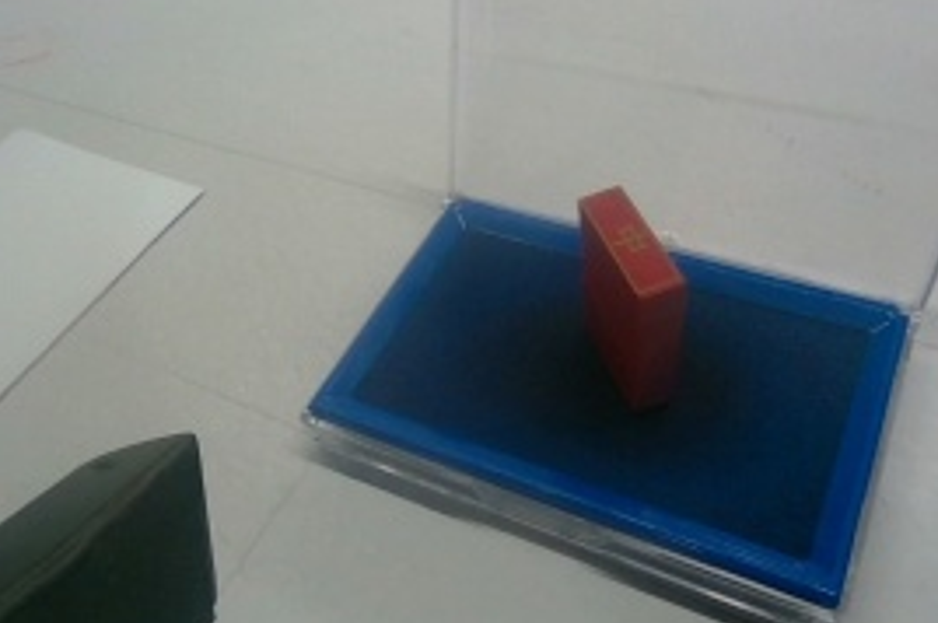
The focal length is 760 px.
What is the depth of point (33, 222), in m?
0.28
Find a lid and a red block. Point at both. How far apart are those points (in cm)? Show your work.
Lid: pixel (785, 113), depth: about 21.5 cm
Red block: pixel (635, 288), depth: about 15.3 cm
Gap in the image plane: about 8.0 cm
Depth gap = 21.5 - 15.3 = 6.2 cm
Distance = sqrt(gap in the image plane^2 + depth gap^2) = sqrt(8.0^2 + 6.2^2) = 10.1 cm
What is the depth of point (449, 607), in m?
0.18
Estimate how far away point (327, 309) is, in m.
0.24
